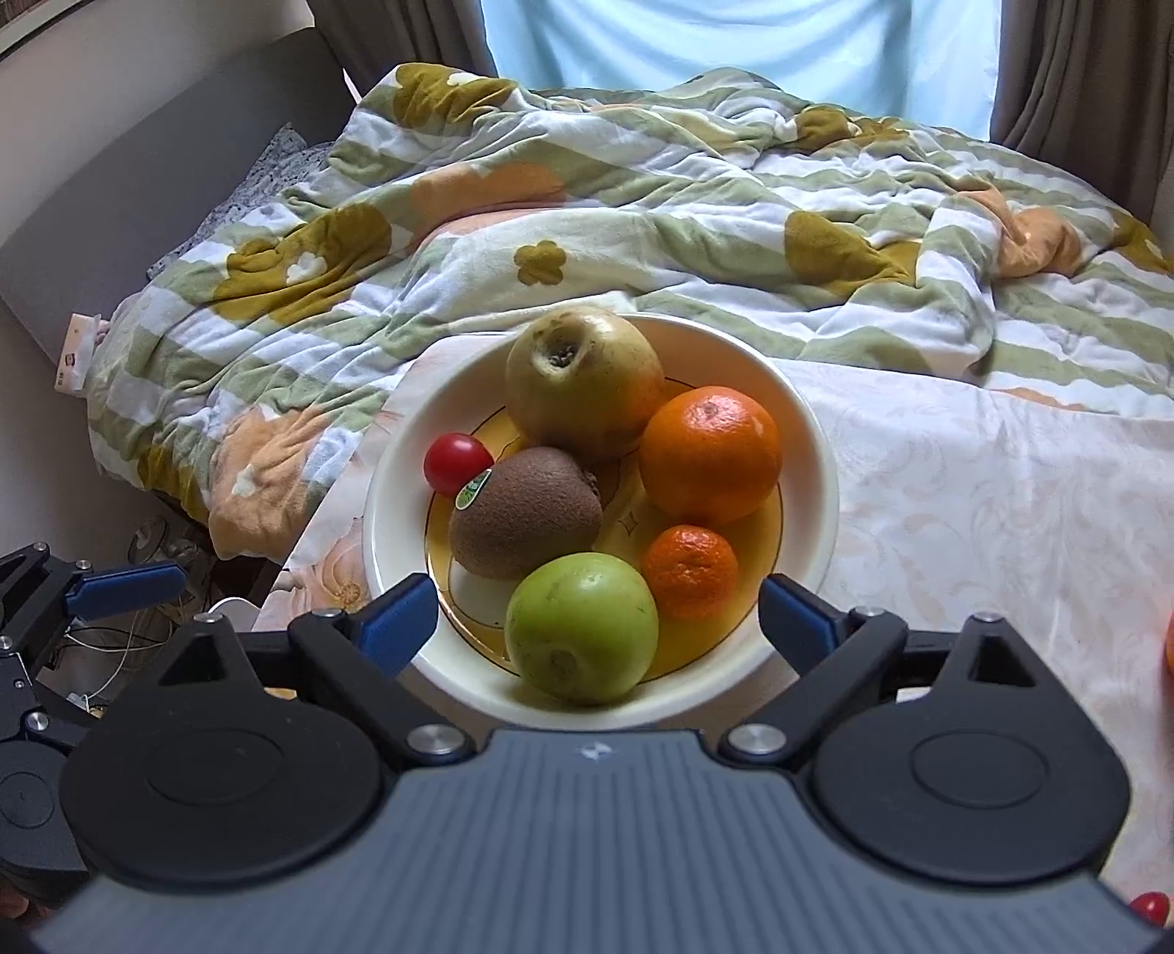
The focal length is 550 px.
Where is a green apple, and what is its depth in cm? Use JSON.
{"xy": [580, 621], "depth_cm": 16.3}
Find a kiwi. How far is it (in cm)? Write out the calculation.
Pixel: (532, 511)
Endpoints: (450, 543), (594, 484)
Size in the image = sqrt((594 - 450)^2 + (543 - 484)^2) = 156 px
True size ≈ 6.1 cm
Distance = focal length * true size / size in the image = 550 * 6.1 / 156 = 21.5 cm
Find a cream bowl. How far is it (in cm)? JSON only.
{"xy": [739, 674], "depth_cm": 16.0}
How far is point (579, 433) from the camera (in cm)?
22.0
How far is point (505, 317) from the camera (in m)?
0.623
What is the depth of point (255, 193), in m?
0.897
